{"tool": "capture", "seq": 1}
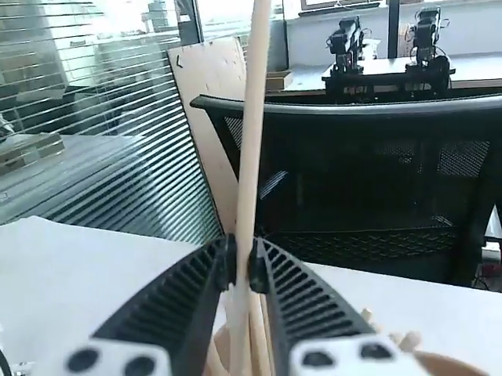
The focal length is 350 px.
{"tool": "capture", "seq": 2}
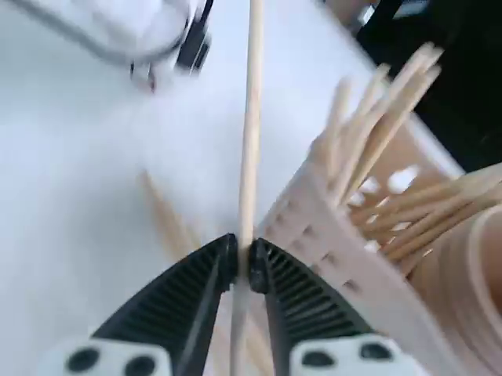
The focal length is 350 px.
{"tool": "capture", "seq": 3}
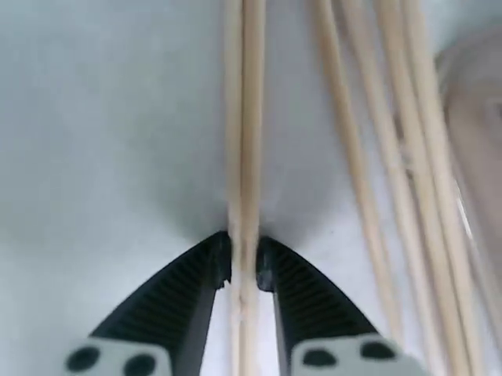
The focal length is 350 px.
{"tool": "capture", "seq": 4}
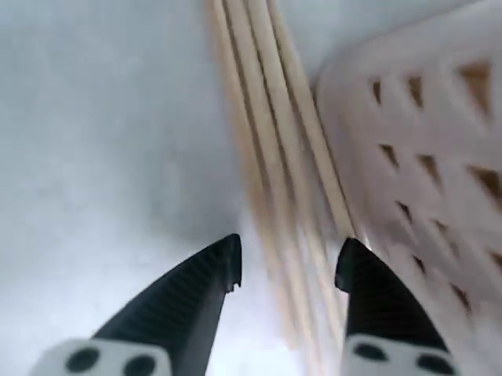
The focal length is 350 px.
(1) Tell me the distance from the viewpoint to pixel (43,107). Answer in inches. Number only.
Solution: 4.6
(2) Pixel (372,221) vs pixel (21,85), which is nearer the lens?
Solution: pixel (21,85)
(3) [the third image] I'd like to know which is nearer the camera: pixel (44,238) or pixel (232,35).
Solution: pixel (232,35)
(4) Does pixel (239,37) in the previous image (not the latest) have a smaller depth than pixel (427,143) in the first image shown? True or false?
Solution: True.
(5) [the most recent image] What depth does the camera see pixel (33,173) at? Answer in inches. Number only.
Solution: 4.8
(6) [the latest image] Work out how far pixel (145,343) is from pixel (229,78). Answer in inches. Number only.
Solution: 3.4
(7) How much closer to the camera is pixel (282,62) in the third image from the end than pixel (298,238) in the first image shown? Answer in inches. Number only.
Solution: 8.6
